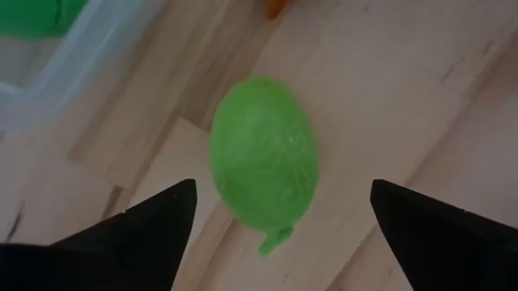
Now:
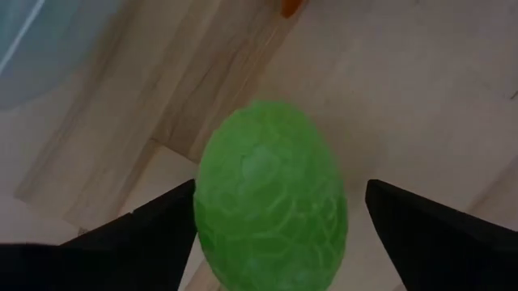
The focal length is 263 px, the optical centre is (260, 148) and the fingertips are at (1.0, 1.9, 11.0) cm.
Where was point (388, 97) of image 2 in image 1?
[349, 80]
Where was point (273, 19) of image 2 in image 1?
[262, 23]
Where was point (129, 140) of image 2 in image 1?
[156, 113]
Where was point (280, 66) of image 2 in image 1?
[268, 57]
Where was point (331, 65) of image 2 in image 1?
[306, 56]
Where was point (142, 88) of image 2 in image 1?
[167, 73]
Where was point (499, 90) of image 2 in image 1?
[435, 75]
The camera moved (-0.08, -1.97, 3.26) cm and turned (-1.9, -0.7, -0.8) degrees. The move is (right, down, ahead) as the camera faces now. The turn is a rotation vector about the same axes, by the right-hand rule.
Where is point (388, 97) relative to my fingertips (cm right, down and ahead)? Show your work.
In image 1: (349, 80)
Lens distortion: small
With the camera's turn undone = (349, 80) rotated by (1.9, 0.7, 0.8) degrees = (354, 72)
Parallax in x = 354 − 388 = -34 px
Pixels from centre = 354 − 260 = 94 px
Depth = (focal length × move right − pixels from centre × move ahead) ÷ parallax = (263 × (-0.08) − 94 × 3.26) ÷ (-34) = (-21.04 − 306.44) ÷ (-34) = -327.48 ÷ (-34) = 9.6 cm
Right of the camera = (x − centre x) × depth ÷ focal length = (388 − 260) × 9.6 ÷ 263 = 4.7 cm
Down from the camera = (y − centre y) × depth ÷ focal length = (97 − 148) × 9.6 ÷ 263 = -1.9 cm
Offset = (right, down, depth) − fingertips = (4.7, -1.9, 9.6) − (1.0, 1.9, 11.0) = (3.7, -3.8, -1.4) cm
Between the fingers? no
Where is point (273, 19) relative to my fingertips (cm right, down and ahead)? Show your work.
In image 1: (262, 23)
Lens distortion: small
With the camera's turn undone = (262, 23) rotated by (1.9, 0.7, 0.8) degrees = (267, 12)
Parallax in y = 12 − 19 = -7 px, too small to triangulate
Depth ≈ 9.3 cm
Right of the camera = (x − centre x) × depth ÷ focal length = (273 − 260) × 9.3 ÷ 263 = 0.5 cm
Down from the camera = (y − centre y) × depth ÷ focal length = (19 − 148) × 9.3 ÷ 263 = -4.6 cm
Offset = (right, down, depth) − fingertips = (0.5, -4.6, 9.3) − (1.0, 1.9, 11.0) = (-0.5, -6.5, -1.7) cm
Between the fingers? no
